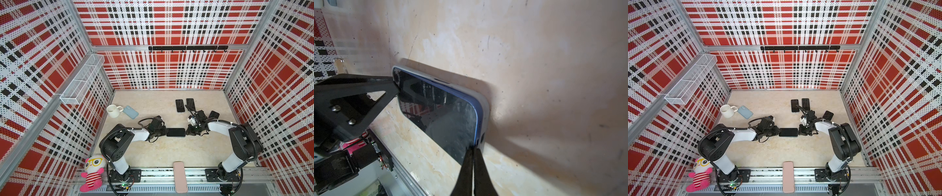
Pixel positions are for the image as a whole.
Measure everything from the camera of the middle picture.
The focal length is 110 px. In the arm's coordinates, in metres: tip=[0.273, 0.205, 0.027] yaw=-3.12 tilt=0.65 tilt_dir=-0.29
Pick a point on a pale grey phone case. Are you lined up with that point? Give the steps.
Pale grey phone case: pixel (485, 105)
Going straight down, the gripper lands at: (483, 145)
Error right in the picture ≈ 0.005 m
Error up in the picture ≈ 0.043 m
Picture right, in the arm's axes = (cos(yaw), sin(yaw)) = (cos(-3.12), sin(-3.12)) = (-1.000, -0.022)
Picture up, in the arm's axes = (-sin(yaw), cos(yaw)) = (0.022, -1.000)
Move = error right · picture right + error up · picture up = 0.005 · (-1.000, -0.022) + 0.043 · (0.022, -1.000) = (-0.004, -0.043) m
New position = tip + move = (0.273, 0.205) + (-0.004, -0.043) = (0.269, 0.162) m
Length of the move = √((-0.004)² + (-0.043)²) = 0.043 m
Lined up (within 0.02 m)? 0.043 ≥ 0.02, so no
